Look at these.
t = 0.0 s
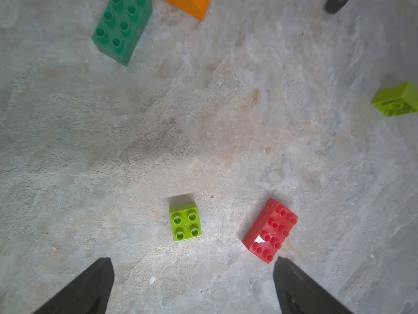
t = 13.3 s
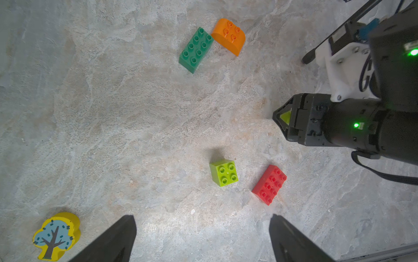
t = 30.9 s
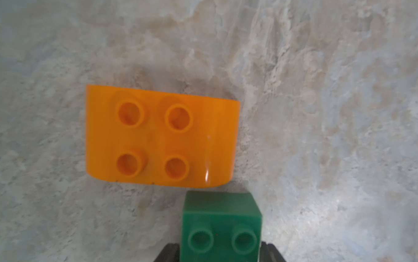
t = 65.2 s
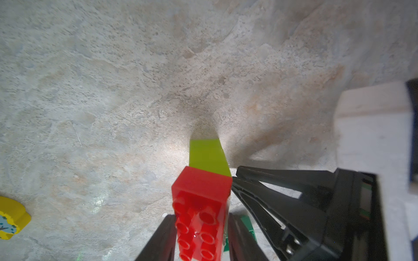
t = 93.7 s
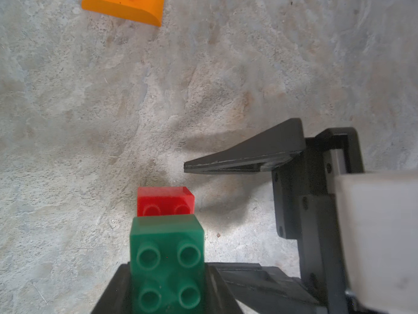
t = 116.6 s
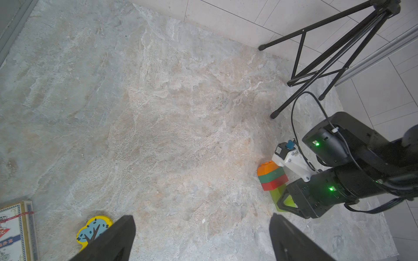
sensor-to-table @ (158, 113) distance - 0.348m
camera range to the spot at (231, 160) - 0.370m
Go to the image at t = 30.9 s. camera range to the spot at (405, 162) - 0.093m
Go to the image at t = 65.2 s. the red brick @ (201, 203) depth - 0.079m
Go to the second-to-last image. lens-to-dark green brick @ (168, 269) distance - 0.076m
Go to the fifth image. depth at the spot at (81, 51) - 0.140m
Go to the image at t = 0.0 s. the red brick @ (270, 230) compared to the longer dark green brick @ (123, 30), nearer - the longer dark green brick
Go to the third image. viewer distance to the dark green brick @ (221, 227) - 0.076m
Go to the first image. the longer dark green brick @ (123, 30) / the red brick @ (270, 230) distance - 0.244m
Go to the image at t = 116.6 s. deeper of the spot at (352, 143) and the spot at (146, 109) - the spot at (146, 109)
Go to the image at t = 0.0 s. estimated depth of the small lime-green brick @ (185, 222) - 0.181m
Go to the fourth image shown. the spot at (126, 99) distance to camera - 0.130m
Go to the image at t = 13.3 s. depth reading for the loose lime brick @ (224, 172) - 0.223m
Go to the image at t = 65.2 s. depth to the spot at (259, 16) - 0.108m
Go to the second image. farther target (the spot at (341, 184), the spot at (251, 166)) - the spot at (341, 184)
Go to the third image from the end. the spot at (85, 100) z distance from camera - 0.128m
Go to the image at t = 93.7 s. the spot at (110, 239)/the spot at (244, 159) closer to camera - the spot at (244, 159)
